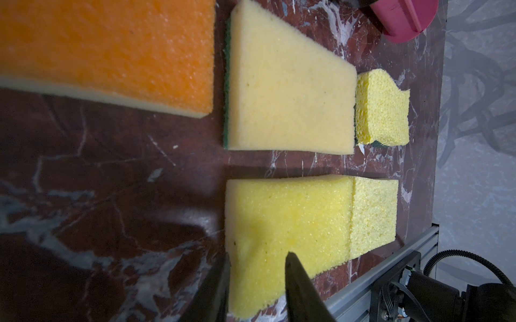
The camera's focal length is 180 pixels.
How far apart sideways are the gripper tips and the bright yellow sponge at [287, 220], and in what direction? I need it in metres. Best guess: 0.020 metres to the right.
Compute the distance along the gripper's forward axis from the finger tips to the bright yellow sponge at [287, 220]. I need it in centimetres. About 2.5 centimetres, forward only.
